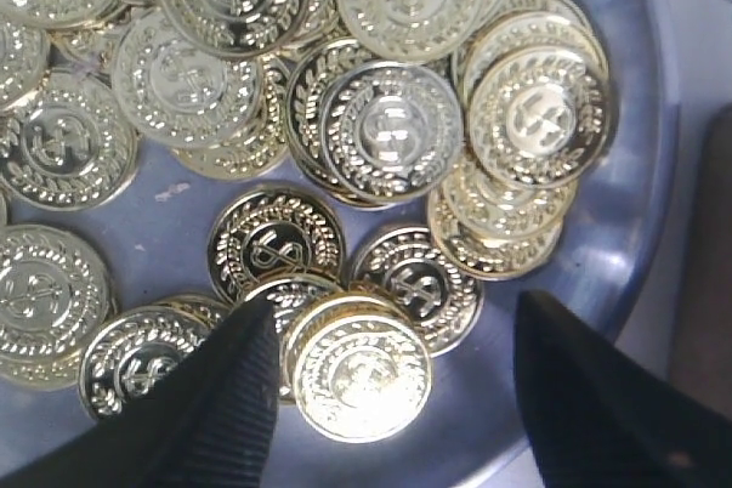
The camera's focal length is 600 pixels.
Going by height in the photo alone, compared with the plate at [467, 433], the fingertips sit higher.
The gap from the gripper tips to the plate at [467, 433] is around 1.9 inches.
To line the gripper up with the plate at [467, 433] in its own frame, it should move 0.7 inches right and 1.6 inches down.
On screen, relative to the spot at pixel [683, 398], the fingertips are higher.
